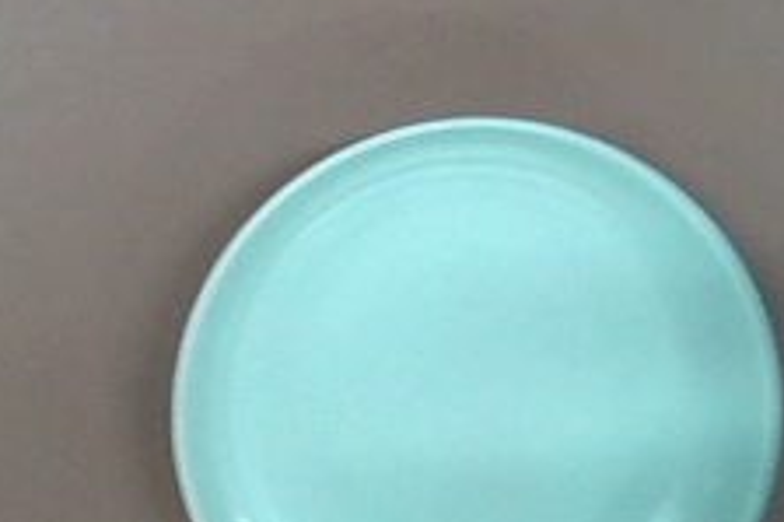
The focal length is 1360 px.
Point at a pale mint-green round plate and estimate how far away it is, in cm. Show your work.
Pixel: (477, 383)
Edges: (173, 413), (778, 413)
Span in pixels = 778 − 173 = 605 px
Real span ≈ 20.0 cm
Distance from the camera = focal length × real span ÷ span in pixels = 1360 × 20.0 ÷ 605 = 45.0 cm
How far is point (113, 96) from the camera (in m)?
0.46
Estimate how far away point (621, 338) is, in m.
0.46
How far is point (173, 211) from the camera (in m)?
0.47
